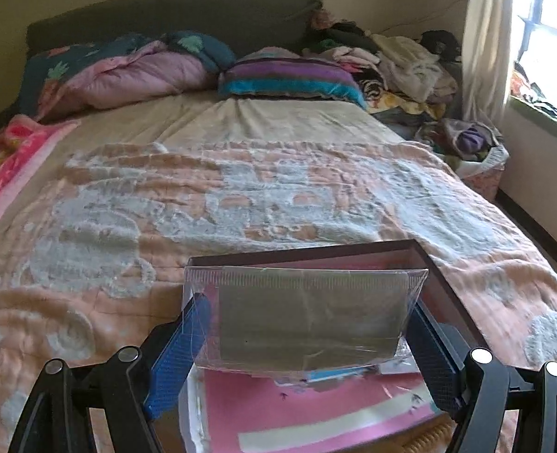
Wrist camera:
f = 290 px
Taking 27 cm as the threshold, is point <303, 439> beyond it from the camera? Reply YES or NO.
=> NO
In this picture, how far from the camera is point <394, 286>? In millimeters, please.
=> about 96 mm
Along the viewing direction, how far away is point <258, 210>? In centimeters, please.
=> about 46.5 cm
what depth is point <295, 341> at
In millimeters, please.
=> about 93 mm
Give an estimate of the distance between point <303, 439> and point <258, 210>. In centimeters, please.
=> about 34.5 cm
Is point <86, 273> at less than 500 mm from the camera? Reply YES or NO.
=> YES
